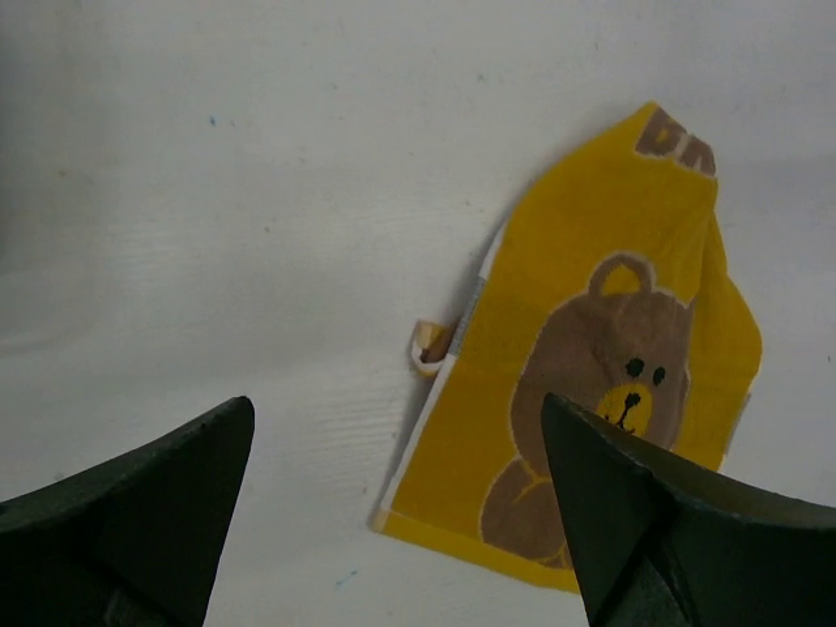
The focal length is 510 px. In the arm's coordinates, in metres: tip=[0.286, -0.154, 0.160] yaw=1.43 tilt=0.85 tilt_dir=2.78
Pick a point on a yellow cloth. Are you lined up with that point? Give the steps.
Yellow cloth: at (608, 306)
Where the gripper would land, going straight down: (345, 353)
Offset right in the picture: about 0.156 m
Offset up in the picture: about 0.028 m
Picture right, in the arm's axes = (cos(yaw), sin(yaw)) = (cos(1.43), sin(1.43)) = (0.140, 0.990)
Picture up, in the arm's axes = (-sin(yaw), cos(yaw)) = (-0.990, 0.140)
Move = offset right * picture right + offset up * picture up = 0.156 * (0.140, 0.990) + 0.028 * (-0.990, 0.140) = (-0.006, 0.158) m
Target = tip + move = (0.286, -0.154) + (-0.006, 0.158) = (0.280, 0.004) m
Distance to move = sqrt((-0.006)^2 + 0.158^2) = 0.158 m
Lined up (within 0.02 m)? 0.158 >= 0.02, so no
